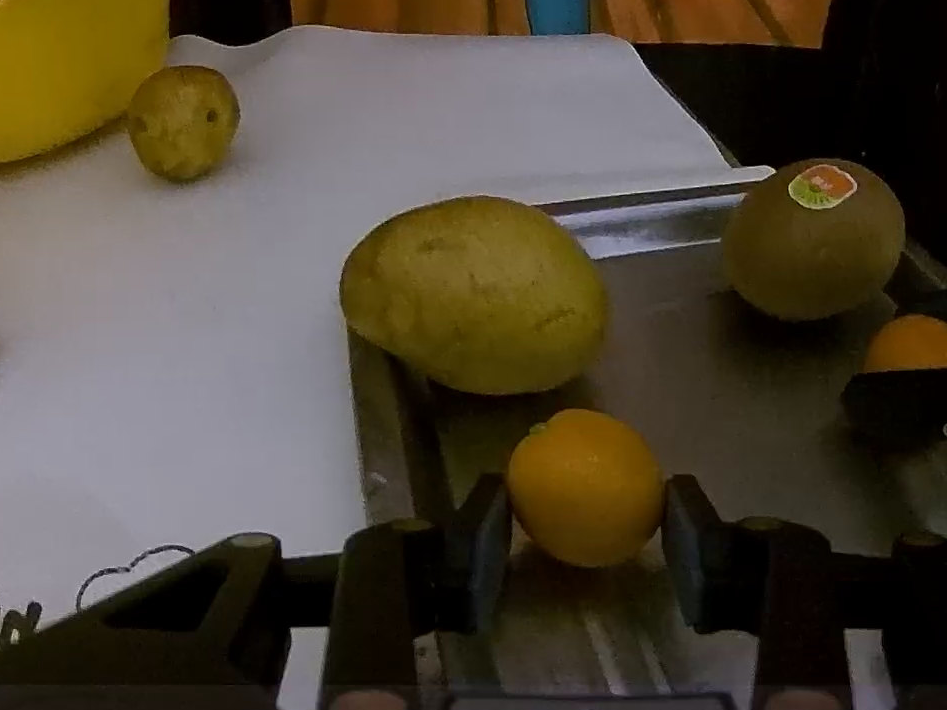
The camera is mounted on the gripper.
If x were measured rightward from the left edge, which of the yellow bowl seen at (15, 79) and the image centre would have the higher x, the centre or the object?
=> the centre
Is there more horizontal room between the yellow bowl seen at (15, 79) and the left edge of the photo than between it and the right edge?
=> no
